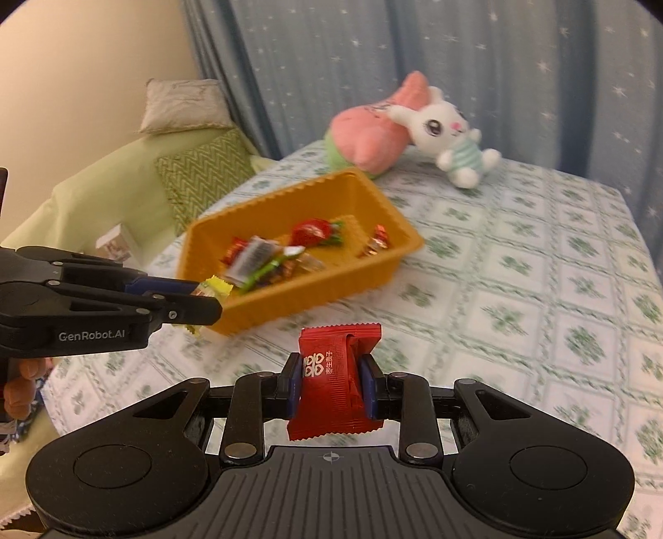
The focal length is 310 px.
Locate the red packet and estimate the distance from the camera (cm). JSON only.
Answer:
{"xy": [335, 383], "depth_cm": 12.3}

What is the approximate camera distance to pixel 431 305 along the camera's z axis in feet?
1.051

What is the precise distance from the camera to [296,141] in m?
1.267

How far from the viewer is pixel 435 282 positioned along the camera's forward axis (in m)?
0.341

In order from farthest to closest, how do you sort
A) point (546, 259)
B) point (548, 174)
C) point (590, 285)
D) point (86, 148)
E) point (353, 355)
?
point (86, 148)
point (548, 174)
point (546, 259)
point (590, 285)
point (353, 355)

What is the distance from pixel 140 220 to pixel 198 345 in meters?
1.145

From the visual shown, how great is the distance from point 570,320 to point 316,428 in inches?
11.85

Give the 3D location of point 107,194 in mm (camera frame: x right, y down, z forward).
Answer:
(-956, -395, 1028)

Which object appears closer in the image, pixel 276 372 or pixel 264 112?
pixel 276 372

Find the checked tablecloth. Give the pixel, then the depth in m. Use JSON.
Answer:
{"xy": [518, 298], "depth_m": 0.299}

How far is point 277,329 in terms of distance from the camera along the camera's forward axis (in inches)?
13.28

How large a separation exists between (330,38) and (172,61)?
1040 millimetres

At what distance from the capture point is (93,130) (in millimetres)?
1033

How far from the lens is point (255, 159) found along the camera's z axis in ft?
4.272

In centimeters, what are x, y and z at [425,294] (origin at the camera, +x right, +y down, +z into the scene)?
(10.5, 0.9, 33.2)

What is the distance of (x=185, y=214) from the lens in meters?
1.222

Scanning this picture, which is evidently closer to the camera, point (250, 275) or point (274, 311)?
point (274, 311)

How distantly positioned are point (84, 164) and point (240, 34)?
95.1 centimetres

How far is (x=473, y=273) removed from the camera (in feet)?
1.109
